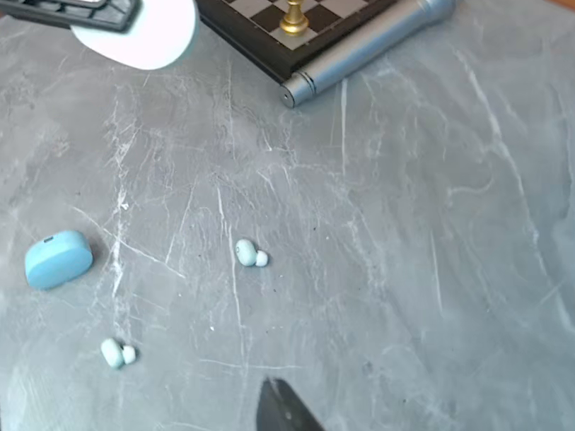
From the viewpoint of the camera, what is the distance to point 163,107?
1.681 feet

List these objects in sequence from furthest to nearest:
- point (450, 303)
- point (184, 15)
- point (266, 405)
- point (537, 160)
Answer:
point (537, 160) → point (450, 303) → point (184, 15) → point (266, 405)

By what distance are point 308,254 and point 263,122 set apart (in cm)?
14.3

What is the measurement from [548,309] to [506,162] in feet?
0.41

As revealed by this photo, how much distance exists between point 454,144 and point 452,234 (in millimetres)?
91

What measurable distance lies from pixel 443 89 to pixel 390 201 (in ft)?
0.47

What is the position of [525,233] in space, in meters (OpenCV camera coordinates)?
(0.173, 0.007, 0.461)

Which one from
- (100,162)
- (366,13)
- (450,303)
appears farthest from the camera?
(366,13)

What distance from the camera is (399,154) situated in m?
0.49

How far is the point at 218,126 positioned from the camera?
1.646ft

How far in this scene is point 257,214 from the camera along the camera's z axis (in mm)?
451

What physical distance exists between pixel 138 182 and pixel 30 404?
0.21 meters

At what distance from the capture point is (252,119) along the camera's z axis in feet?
1.67

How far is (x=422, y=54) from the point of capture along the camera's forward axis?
56.4 centimetres

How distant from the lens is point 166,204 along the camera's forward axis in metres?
0.45

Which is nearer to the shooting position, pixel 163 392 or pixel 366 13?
pixel 163 392

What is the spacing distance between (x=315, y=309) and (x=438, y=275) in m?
0.10

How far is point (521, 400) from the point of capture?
397mm

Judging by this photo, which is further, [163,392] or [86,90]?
[86,90]

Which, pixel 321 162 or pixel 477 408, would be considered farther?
pixel 321 162

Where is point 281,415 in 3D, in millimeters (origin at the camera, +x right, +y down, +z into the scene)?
(-3, 31, 90)

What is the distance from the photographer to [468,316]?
16.59 inches

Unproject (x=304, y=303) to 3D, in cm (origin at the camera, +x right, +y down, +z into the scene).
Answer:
(0.7, 6.2, 41.4)
